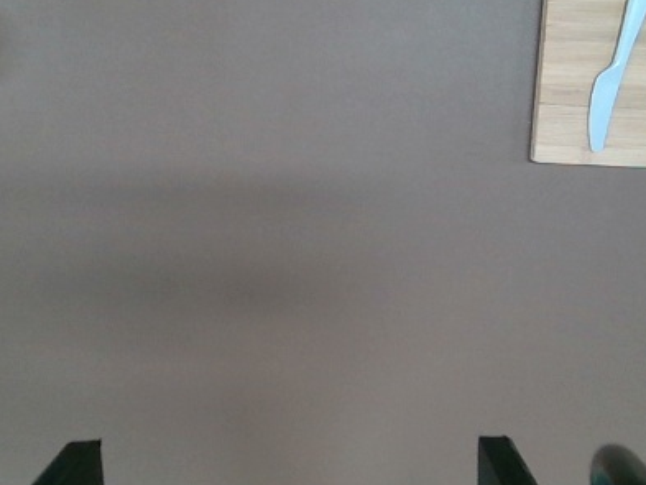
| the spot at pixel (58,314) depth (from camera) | 68cm. |
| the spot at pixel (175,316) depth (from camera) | 67cm. |
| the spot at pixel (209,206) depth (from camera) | 64cm. |
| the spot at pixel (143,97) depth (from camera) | 62cm. |
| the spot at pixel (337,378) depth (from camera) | 67cm. |
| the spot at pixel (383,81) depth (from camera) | 60cm. |
